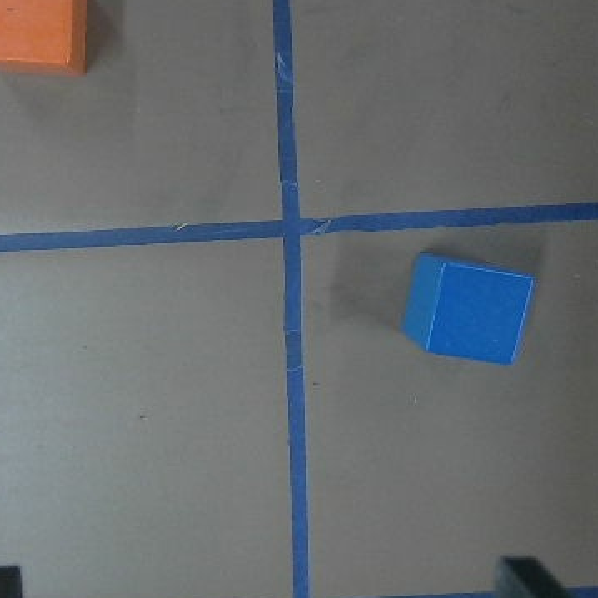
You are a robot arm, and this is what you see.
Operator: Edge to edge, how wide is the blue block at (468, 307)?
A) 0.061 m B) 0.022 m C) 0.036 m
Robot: A) 0.061 m
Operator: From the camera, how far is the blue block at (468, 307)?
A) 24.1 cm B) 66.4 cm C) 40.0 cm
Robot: C) 40.0 cm
